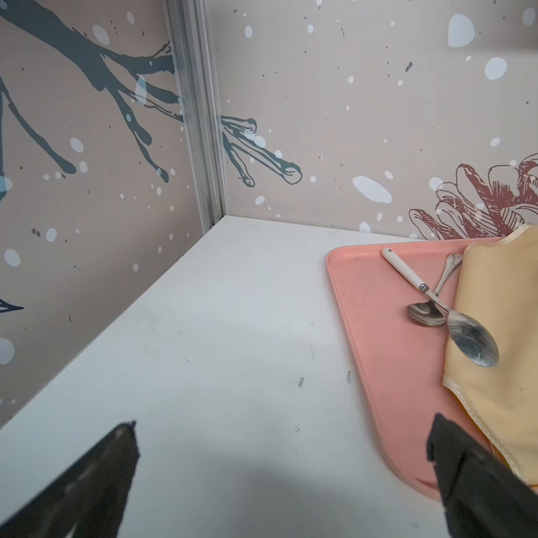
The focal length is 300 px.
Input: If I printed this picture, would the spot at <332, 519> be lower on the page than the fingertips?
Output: Yes
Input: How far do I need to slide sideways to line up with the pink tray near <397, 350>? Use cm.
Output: 9.9 centimetres to the right
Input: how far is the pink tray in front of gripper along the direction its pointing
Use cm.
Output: 14.6 centimetres
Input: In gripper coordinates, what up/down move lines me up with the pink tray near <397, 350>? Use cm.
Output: 9.9 centimetres down
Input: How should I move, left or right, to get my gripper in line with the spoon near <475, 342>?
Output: Right
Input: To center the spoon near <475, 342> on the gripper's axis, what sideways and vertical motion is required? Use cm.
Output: 16.3 centimetres to the right and 8.8 centimetres down
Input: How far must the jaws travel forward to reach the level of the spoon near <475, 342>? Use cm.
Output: 14.2 centimetres
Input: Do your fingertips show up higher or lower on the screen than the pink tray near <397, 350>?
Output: Lower
